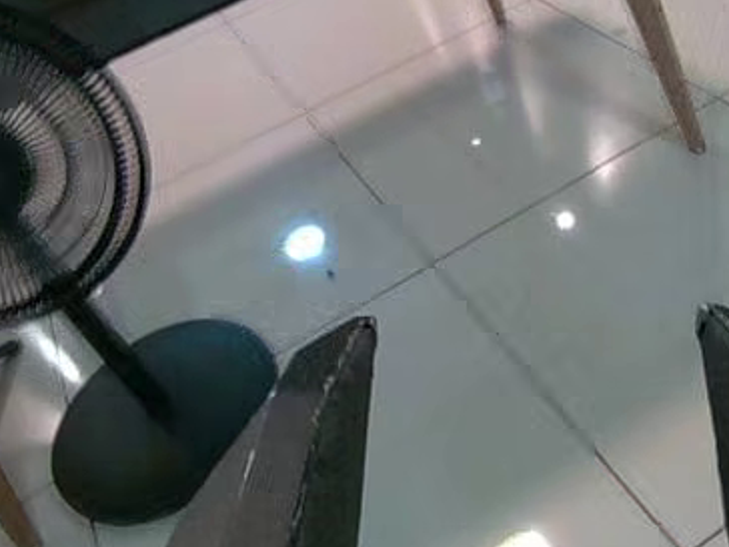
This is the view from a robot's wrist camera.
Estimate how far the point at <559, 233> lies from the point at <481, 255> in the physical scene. About 11.0 cm, straight-line.
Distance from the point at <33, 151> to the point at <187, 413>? Best guess: 37.1 cm.
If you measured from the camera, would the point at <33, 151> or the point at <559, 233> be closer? That would be the point at <33, 151>.
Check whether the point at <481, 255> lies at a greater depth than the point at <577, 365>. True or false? True.
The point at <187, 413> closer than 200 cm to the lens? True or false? True.
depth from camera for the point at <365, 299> 110.3 cm, roughly.
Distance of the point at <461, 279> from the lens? 107.6 cm or so.
